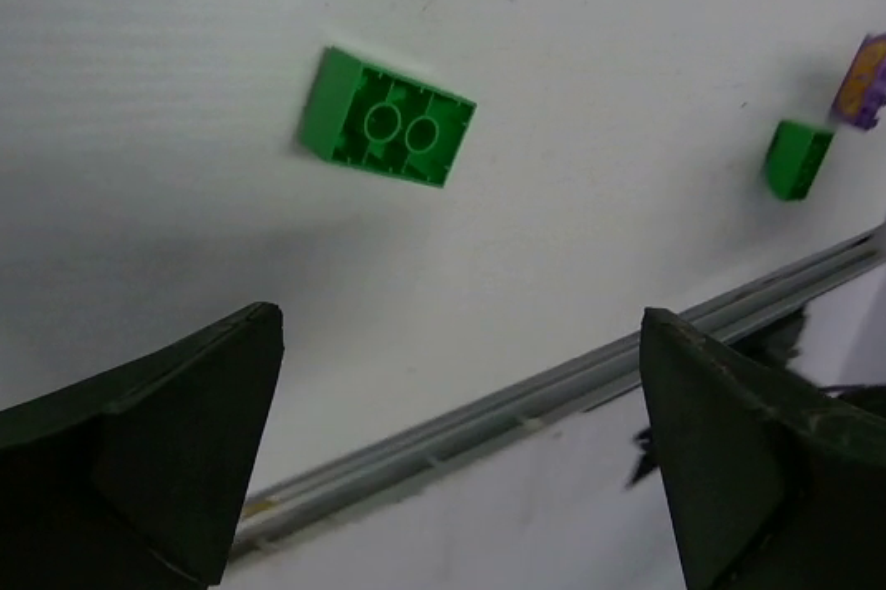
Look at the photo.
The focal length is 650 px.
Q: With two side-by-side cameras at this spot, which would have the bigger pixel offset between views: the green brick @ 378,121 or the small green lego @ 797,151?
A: The green brick
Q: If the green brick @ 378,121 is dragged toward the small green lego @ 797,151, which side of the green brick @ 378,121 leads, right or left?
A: Right
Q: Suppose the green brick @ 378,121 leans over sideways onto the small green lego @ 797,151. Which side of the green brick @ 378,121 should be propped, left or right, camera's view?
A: Right
